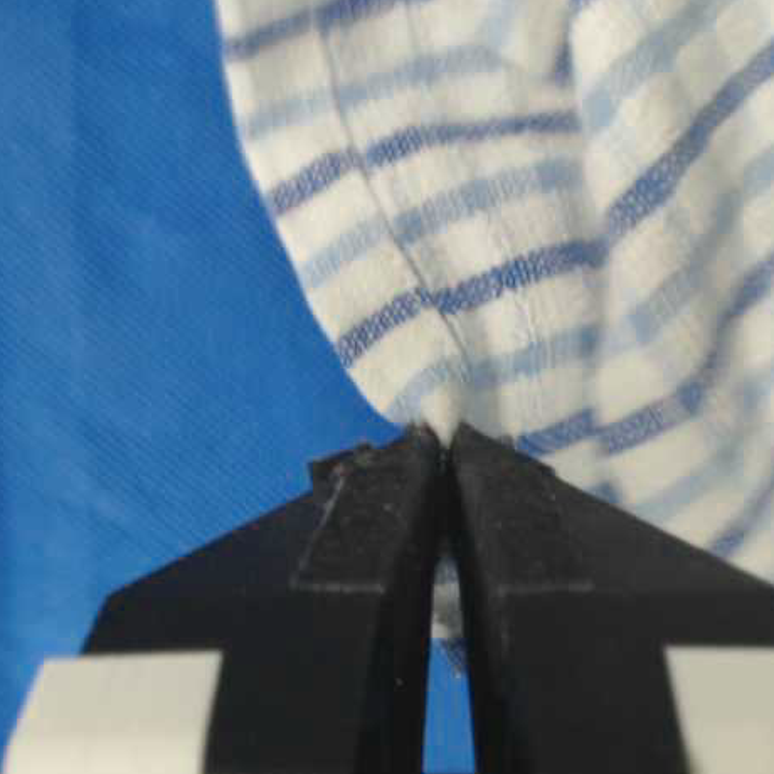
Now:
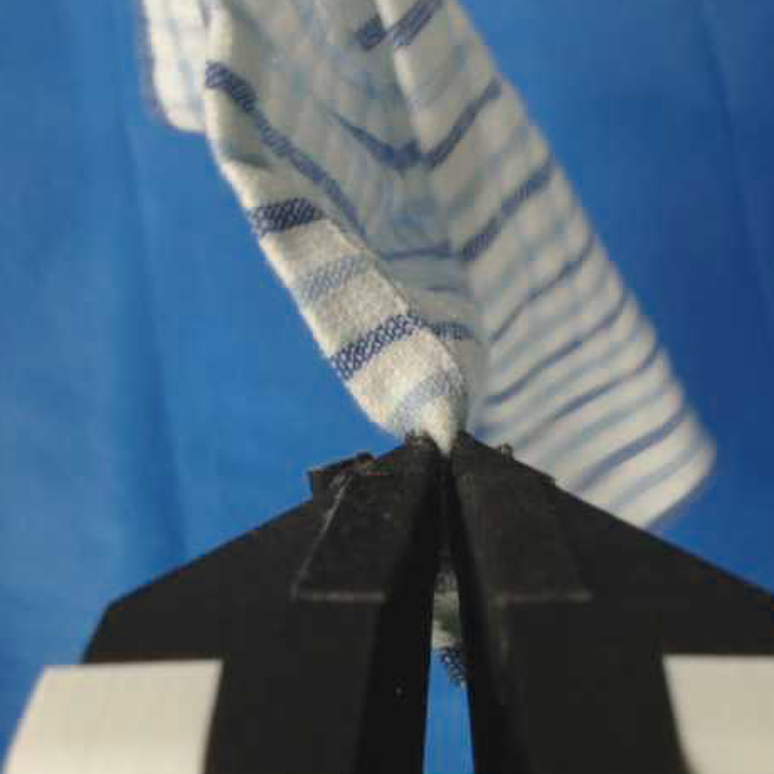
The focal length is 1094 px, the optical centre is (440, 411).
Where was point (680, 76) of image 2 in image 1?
out of view
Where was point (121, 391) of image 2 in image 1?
out of view
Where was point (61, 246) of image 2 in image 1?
out of view
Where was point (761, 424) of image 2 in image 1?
out of view
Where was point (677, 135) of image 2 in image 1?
out of view
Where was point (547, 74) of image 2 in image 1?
out of view
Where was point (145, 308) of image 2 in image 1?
out of view
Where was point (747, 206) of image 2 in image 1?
out of view
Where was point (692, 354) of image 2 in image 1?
out of view
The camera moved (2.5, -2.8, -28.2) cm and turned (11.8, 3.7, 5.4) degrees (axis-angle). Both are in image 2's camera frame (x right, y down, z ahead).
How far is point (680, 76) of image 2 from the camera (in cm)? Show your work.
Match in image 1: out of view, so can't triangulate
Depth by eye ≈ 38.7 cm
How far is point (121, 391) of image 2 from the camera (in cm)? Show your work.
Match in image 1: out of view, so can't triangulate
Depth by eye ≈ 39.4 cm
